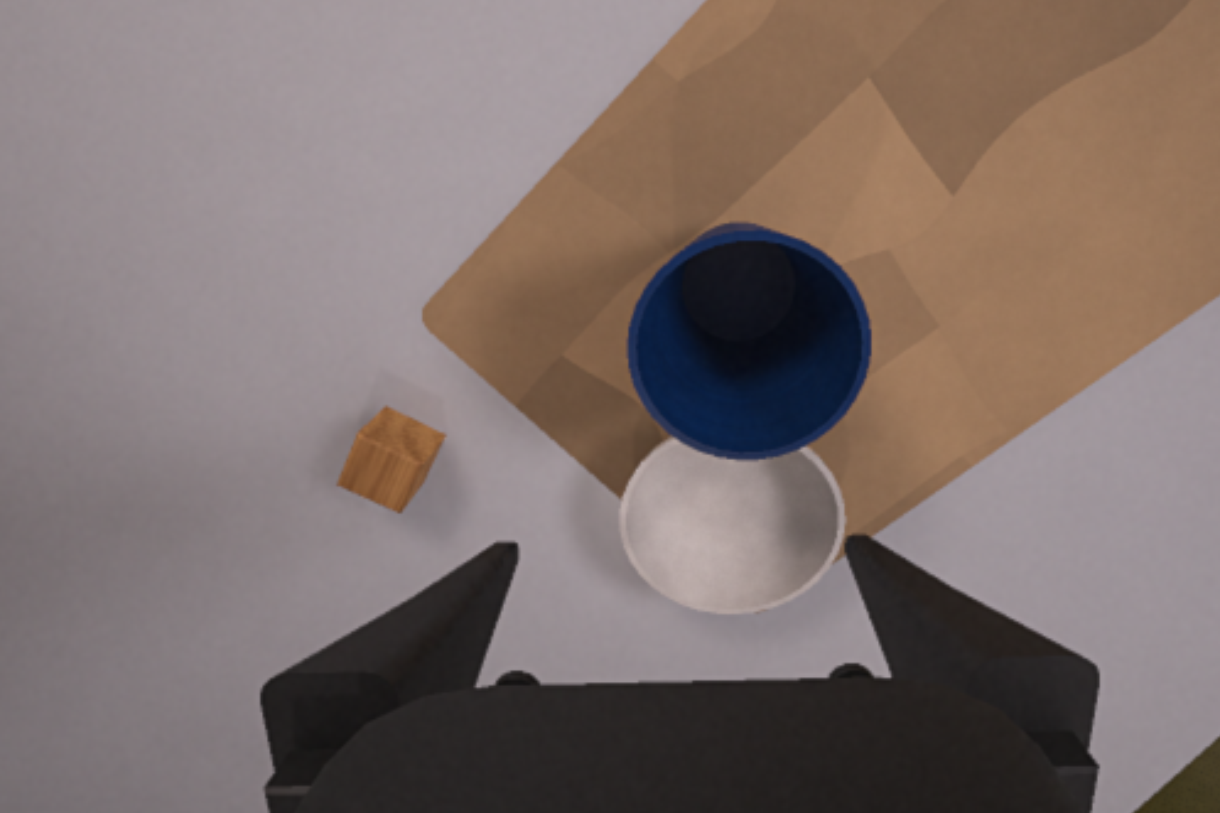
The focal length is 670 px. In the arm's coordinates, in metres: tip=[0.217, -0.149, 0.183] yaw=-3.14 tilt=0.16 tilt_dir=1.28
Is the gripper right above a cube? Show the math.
Cube: at (391, 460)
Where the gripper would land: (697, 298)
Offset right in the image ~ -0.137 m
Offset up in the image ~ -0.068 m
Image right, in the arm's axes = (cos(yaw), sin(yaw)) = (cos(-3.14), sin(-3.14)) = (-1.000, -0.002)
Image up, in the arm's axes = (-sin(yaw), cos(yaw)) = (0.002, -1.000)
Move = offset right * image right + offset up * image up = -0.137 * (-1.000, -0.002) + (-0.068) * (0.002, -1.000) = (0.137, 0.068) m
Target = tip + move = (0.217, -0.149) + (0.137, 0.068) = (0.354, -0.081) m
Length of the move = sqrt(0.137**2 + 0.068**2) = 0.153 m
Lined up (within 0.02 m)? 0.153 >= 0.02, so no
